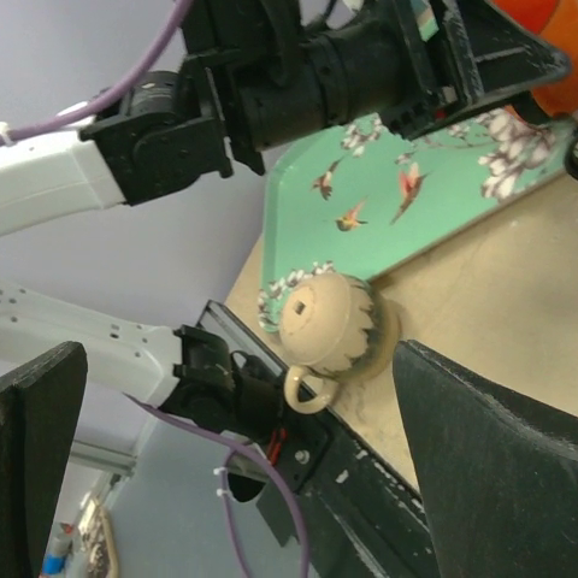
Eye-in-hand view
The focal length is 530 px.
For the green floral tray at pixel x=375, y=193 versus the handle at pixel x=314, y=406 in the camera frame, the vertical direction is up.
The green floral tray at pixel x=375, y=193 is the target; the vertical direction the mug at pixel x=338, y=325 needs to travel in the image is up.
